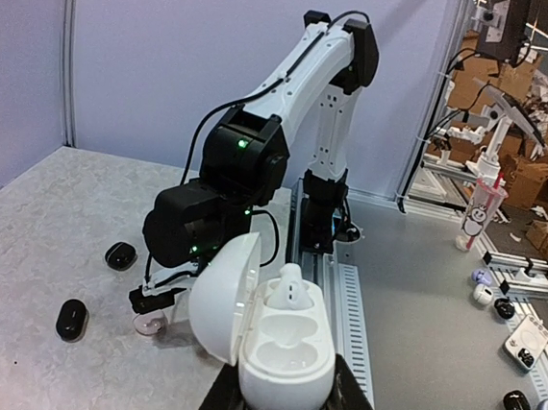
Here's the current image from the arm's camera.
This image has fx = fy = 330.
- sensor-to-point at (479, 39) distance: 69.4 cm
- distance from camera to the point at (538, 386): 38.8 cm
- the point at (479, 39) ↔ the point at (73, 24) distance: 114.4 cm
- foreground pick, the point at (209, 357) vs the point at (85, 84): the point at (209, 357)
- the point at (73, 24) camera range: 72.2 cm
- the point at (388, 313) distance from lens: 52.5 cm
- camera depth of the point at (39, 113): 73.0 cm
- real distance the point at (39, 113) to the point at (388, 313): 98.3 cm
